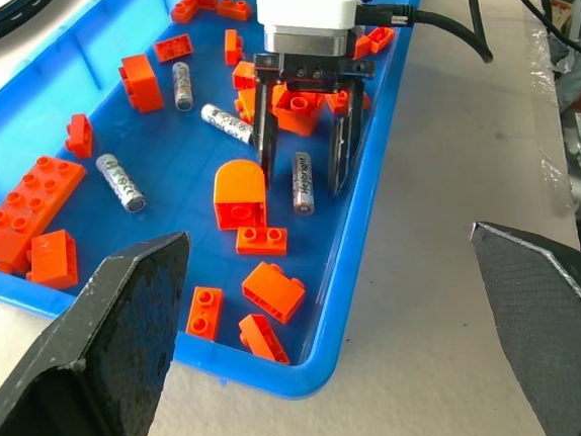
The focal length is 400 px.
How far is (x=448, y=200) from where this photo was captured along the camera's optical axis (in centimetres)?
27.2

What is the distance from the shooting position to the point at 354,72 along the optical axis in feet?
0.771

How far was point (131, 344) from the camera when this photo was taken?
0.067 m

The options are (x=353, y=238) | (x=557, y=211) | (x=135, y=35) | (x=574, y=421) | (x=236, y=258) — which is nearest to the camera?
(x=574, y=421)

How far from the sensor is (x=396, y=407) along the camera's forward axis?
20.0 centimetres

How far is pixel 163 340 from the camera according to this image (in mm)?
82

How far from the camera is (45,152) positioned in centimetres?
26.5

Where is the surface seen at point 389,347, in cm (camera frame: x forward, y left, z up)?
(21.6, -5.4, -7.1)

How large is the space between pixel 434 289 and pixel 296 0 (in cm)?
17.5

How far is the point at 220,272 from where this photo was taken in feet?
0.756

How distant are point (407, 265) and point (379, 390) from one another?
7.6cm

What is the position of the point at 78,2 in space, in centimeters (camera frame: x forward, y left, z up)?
(39.2, 20.6, 21.0)

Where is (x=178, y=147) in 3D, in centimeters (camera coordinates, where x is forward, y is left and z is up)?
(28.5, 7.9, 5.0)

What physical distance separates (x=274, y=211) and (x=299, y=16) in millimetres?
113

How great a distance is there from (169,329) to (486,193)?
0.839 ft

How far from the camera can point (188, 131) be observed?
11.58 inches

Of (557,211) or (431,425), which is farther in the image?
(557,211)

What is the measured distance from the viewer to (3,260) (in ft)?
0.707

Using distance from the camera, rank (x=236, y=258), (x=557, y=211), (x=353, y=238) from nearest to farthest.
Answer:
(x=353, y=238), (x=236, y=258), (x=557, y=211)

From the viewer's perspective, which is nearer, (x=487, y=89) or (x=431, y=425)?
(x=431, y=425)

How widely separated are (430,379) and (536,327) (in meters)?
0.154

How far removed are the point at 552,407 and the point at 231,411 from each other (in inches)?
6.40
